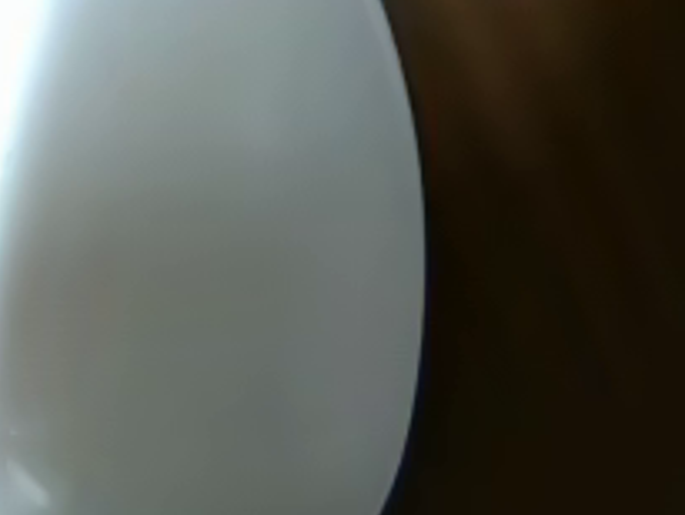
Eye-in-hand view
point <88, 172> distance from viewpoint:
3.0 inches
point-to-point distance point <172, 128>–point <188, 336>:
0.6 inches
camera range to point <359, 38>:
3.0 inches
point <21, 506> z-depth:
3.3 inches
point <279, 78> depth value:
3.0 inches
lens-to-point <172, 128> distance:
3.0 inches
